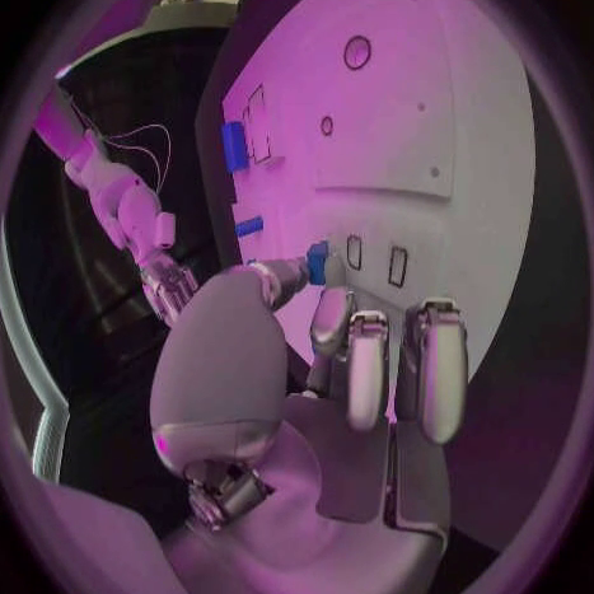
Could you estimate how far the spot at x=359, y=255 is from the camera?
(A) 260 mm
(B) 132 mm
(B)
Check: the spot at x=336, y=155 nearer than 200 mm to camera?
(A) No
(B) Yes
(B)
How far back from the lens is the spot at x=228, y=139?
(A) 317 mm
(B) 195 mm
(B)
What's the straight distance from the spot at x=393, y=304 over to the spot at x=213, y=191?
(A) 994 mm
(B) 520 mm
(B)
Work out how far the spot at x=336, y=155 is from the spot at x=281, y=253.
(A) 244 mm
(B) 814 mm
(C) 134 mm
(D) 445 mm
(C)
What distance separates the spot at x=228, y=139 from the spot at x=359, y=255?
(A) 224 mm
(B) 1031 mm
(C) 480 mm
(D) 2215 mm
(A)
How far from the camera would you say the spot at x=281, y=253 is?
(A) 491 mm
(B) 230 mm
(B)
